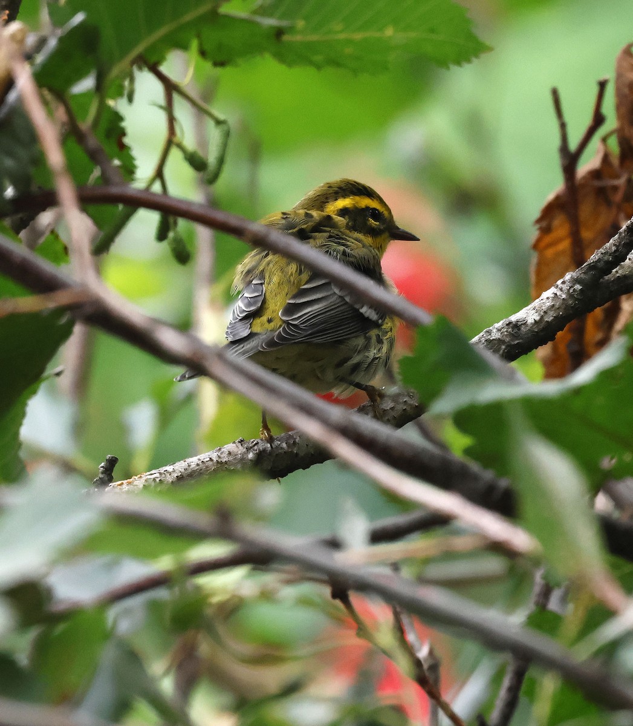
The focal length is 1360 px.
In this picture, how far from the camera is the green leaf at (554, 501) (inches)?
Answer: 15.5
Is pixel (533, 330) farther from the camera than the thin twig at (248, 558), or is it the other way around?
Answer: pixel (533, 330)
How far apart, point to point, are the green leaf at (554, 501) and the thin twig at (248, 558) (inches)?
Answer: 4.2
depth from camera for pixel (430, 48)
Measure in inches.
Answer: 22.6
